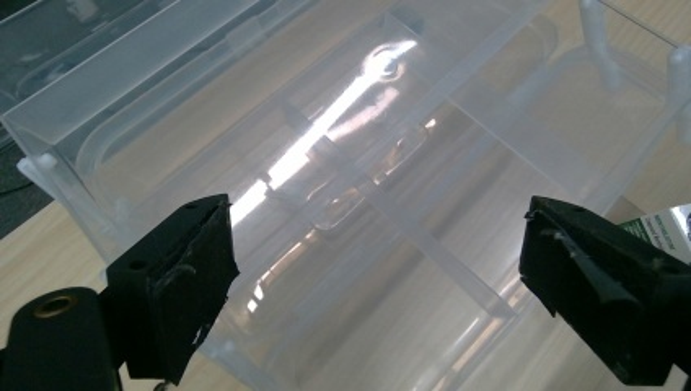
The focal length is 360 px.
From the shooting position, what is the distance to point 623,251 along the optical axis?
0.067 m

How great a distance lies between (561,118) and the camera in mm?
341

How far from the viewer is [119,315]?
0.064 meters

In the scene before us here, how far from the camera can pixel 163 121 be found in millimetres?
331

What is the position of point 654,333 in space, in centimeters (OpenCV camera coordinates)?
(5.4, 2.4, 6.2)

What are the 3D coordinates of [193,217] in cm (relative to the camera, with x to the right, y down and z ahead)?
(-3.6, 0.5, 8.3)

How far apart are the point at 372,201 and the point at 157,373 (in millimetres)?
253

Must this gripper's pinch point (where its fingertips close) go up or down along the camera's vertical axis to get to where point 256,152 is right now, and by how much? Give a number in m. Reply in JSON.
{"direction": "up", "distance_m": 0.047}

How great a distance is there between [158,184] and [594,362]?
38.2cm

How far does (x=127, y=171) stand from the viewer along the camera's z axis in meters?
0.312

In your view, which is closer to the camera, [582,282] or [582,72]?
[582,282]

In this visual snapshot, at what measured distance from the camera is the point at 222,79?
0.347 meters

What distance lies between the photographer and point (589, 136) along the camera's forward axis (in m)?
0.334

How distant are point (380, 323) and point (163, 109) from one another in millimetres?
275

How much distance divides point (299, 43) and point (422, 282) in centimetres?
26.5

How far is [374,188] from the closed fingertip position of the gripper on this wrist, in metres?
0.202

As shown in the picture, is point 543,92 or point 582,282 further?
point 543,92

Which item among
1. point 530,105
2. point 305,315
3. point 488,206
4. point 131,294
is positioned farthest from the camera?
point 530,105

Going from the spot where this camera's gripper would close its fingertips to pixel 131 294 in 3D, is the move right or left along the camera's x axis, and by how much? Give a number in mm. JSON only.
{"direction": "left", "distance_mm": 47}

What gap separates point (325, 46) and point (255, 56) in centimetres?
7.2

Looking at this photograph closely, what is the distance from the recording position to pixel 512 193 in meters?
0.315

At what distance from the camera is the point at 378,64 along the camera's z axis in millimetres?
358

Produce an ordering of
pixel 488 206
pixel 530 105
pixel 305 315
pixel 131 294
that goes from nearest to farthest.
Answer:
pixel 131 294 → pixel 305 315 → pixel 488 206 → pixel 530 105

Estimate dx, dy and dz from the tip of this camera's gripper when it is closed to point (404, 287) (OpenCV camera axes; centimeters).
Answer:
(3.8, 6.7, 17.3)

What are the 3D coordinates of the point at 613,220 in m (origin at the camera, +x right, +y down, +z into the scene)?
(0.234, 0.022, 0.306)

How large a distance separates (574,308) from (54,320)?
3.88 inches
